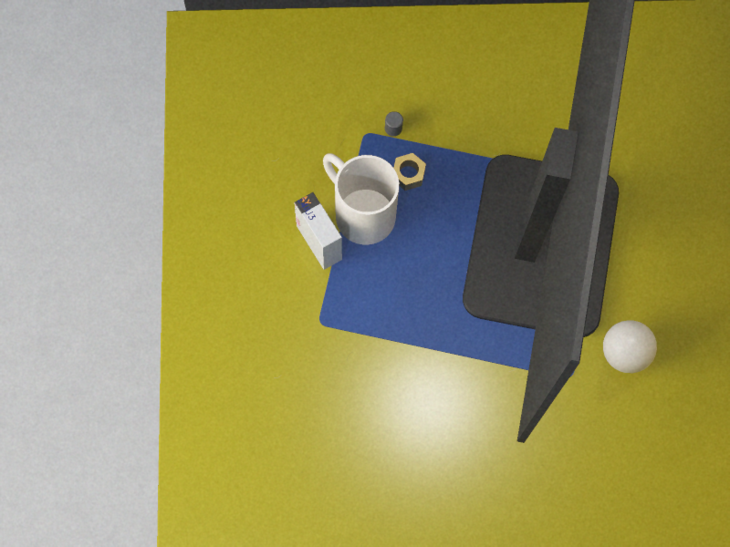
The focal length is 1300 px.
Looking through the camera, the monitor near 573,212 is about 1.26 m away.
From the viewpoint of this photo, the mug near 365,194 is 1.63 m away.
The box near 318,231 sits 1.53 m from the camera.
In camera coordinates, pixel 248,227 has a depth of 1.62 m.
